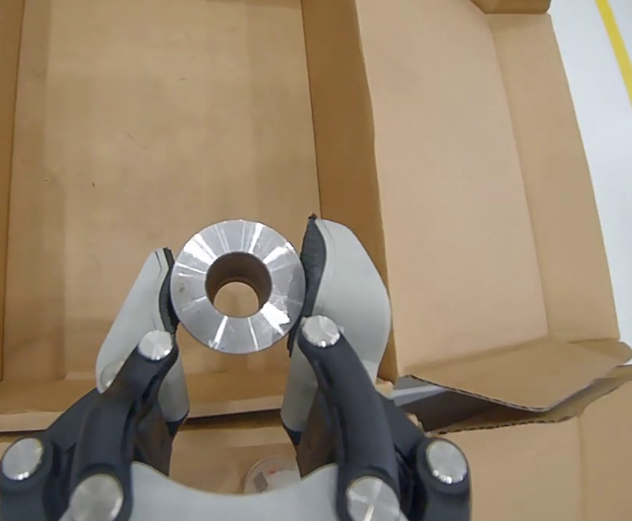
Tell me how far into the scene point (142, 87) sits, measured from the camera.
about 23.2 cm
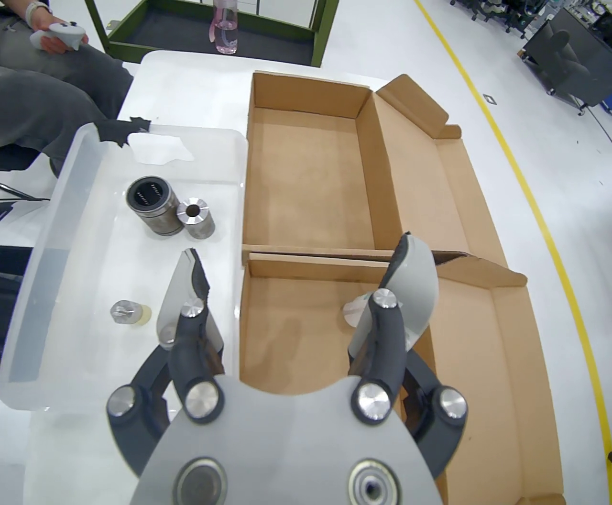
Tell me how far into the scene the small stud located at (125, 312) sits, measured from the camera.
about 24.3 cm
